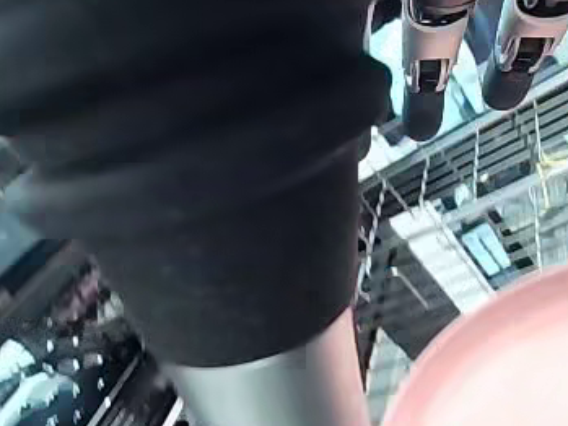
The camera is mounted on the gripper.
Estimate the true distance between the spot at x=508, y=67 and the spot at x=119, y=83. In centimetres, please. 14.8 cm.
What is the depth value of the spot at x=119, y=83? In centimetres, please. 4.8 cm.
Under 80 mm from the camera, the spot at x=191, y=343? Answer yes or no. Yes.
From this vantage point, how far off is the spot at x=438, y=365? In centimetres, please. 22.1 cm.
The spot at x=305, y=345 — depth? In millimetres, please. 61 mm.
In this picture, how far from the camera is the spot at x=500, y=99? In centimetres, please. 17.2 cm.
